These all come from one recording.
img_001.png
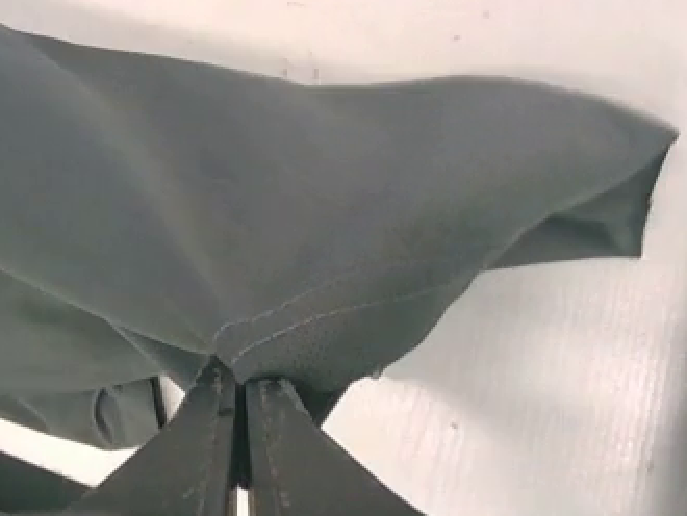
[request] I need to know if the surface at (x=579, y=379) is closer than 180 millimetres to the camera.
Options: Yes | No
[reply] No
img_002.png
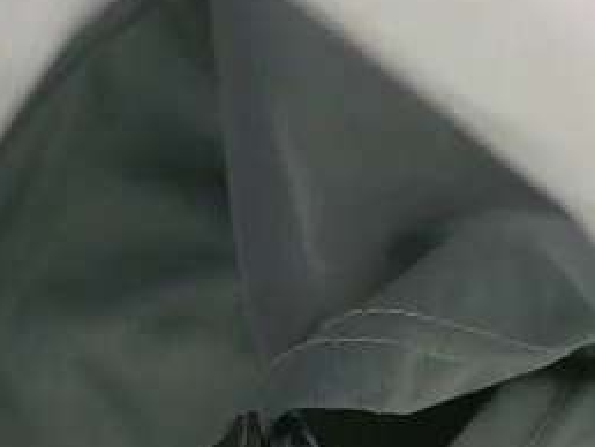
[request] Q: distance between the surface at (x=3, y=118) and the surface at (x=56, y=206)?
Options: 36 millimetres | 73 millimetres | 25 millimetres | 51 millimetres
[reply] 25 millimetres
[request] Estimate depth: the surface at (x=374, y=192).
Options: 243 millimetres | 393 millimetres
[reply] 243 millimetres
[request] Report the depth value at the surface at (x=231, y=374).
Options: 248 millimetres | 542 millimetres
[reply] 248 millimetres
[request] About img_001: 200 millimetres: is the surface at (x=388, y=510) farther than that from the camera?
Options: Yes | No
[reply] No
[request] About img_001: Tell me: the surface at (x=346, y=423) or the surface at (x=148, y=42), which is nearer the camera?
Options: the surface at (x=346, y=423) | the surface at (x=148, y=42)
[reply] the surface at (x=346, y=423)
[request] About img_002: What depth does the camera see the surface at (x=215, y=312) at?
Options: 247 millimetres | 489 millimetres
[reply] 247 millimetres
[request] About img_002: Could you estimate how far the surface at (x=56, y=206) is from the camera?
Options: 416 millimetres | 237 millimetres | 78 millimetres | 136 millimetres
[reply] 237 millimetres
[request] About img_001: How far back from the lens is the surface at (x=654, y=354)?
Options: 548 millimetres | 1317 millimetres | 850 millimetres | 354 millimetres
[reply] 354 millimetres
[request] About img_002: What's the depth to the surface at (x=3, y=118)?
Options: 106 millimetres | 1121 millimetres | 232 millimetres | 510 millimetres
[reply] 232 millimetres
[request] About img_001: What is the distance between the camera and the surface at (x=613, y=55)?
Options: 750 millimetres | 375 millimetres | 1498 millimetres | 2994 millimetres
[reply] 375 millimetres
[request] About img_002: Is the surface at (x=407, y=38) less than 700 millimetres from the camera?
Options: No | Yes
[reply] Yes
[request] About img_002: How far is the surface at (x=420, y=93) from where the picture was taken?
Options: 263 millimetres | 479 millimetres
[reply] 263 millimetres
